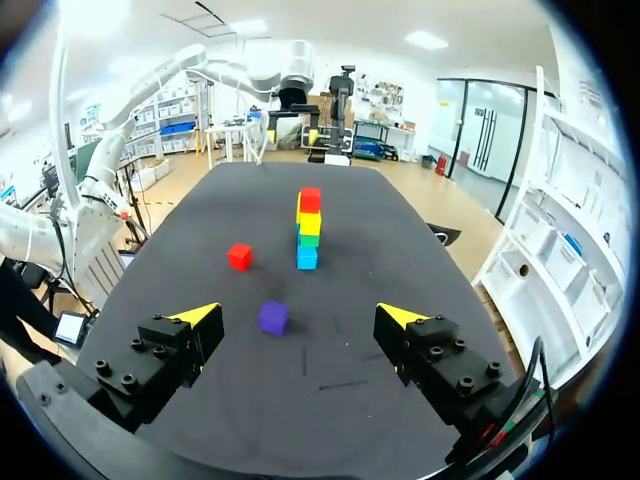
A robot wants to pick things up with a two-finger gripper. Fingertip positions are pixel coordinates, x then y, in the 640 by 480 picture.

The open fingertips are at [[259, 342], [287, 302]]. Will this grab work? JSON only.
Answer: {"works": true}

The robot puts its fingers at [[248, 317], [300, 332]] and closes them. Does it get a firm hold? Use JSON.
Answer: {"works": true}

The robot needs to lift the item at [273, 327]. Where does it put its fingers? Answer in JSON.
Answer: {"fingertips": [[256, 315], [294, 326]]}

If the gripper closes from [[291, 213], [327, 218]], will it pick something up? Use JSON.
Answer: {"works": true}

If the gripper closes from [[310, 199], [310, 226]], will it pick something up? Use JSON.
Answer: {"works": true}

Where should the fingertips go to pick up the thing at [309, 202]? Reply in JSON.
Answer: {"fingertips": [[287, 212], [331, 216]]}

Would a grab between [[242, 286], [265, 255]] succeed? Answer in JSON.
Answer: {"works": false, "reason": "misses"}

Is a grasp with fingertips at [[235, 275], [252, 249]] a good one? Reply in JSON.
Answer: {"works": true}

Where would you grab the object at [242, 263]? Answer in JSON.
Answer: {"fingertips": [[231, 276], [255, 248]]}

